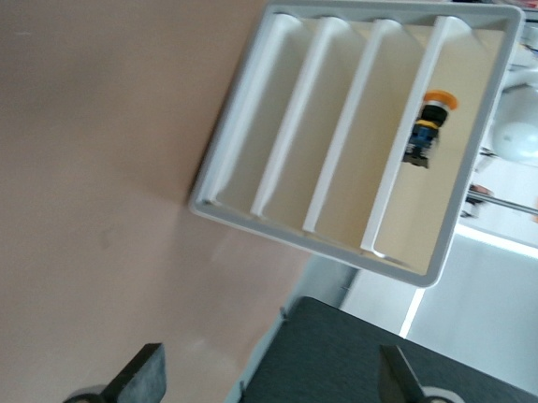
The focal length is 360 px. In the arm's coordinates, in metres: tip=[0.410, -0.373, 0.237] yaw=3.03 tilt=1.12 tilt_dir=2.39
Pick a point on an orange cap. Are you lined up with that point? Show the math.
Orange cap: pixel (428, 127)
Where the gripper would land, going straight down: left of the image
Gap right in the image ≈ 0.310 m
Gap up in the image ≈ -0.001 m
Image right, in the arm's axes = (cos(yaw), sin(yaw)) = (cos(3.03), sin(3.03)) = (-0.994, 0.111)
Image up, in the arm's axes = (-sin(yaw), cos(yaw)) = (-0.111, -0.994)
Move = gap right · image right + gap up · image up = 0.310 · (-0.994, 0.111) + (-0.001) · (-0.111, -0.994) = (-0.308, 0.035) m
Target = tip + move = (0.410, -0.373) + (-0.308, 0.035) = (0.102, -0.338) m
Distance to move = √((-0.308)² + 0.035²) = 0.310 m
Lined up (within 0.02 m)? 0.310 ≥ 0.02, so no
